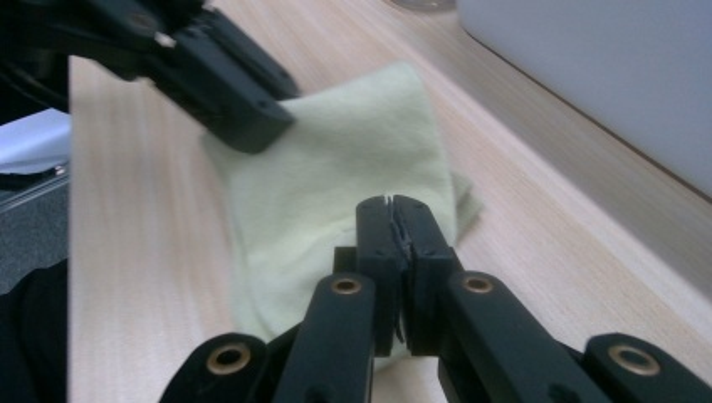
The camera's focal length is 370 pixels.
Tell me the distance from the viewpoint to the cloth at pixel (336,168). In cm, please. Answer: 11.7 centimeters
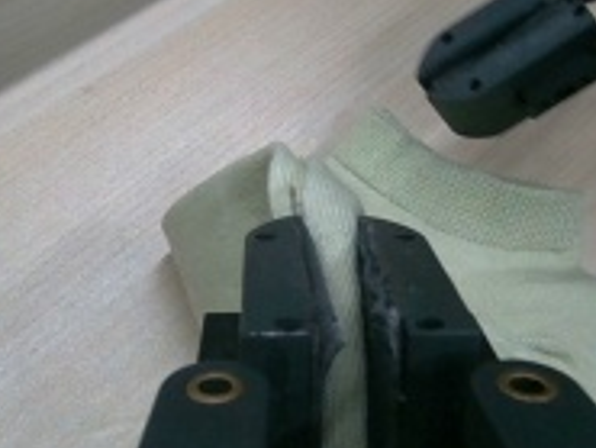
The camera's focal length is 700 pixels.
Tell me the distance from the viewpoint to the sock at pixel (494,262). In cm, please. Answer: 19.3 centimeters
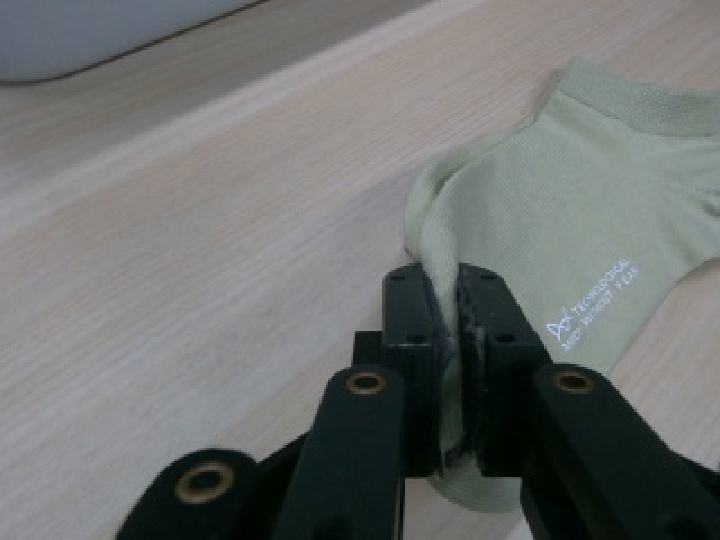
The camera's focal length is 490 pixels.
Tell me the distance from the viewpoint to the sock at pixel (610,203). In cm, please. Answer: 17.1 centimeters
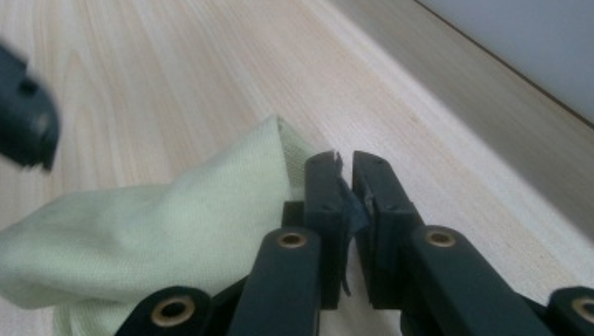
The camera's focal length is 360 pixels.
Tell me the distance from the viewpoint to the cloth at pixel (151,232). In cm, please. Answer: 11.0 centimeters
